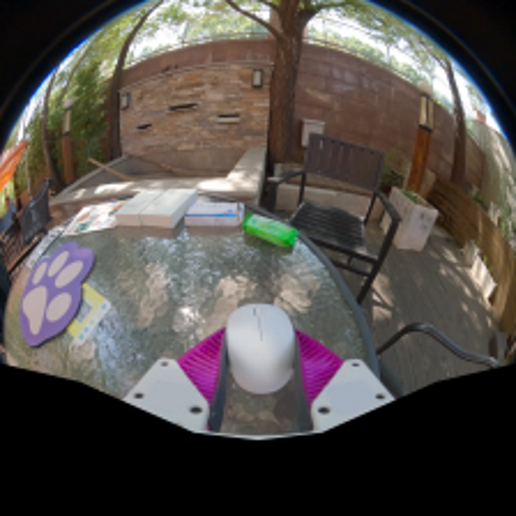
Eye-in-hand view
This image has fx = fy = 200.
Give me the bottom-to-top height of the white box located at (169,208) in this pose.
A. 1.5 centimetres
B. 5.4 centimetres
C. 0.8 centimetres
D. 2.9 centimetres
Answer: D.
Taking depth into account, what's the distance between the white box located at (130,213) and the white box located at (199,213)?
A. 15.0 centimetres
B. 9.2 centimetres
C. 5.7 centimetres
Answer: A.
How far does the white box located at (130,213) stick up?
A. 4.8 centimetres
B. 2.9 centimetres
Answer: B.
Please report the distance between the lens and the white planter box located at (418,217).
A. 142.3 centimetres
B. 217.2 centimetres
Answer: A.
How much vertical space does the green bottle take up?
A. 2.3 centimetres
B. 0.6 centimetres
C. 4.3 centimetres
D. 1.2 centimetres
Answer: A.
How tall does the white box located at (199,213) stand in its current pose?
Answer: 2.0 centimetres.
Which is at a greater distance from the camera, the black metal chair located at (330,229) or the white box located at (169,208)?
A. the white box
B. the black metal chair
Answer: B.
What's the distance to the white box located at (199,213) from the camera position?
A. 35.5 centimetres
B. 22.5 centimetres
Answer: A.
